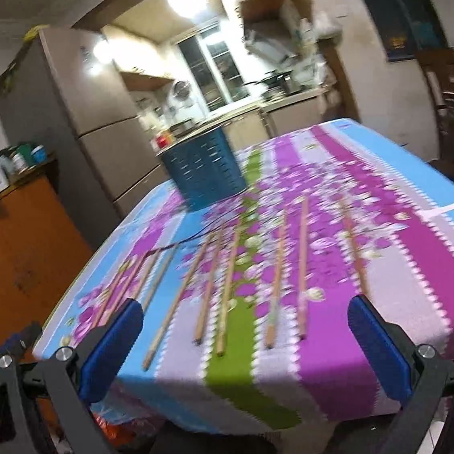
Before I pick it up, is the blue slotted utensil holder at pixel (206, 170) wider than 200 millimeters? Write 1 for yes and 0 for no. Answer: 0
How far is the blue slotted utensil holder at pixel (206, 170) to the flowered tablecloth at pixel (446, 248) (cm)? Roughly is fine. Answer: 42
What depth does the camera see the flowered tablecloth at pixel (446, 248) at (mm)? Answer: 185
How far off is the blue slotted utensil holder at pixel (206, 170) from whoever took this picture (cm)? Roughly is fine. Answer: 47
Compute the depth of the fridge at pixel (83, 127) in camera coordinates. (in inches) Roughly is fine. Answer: 34
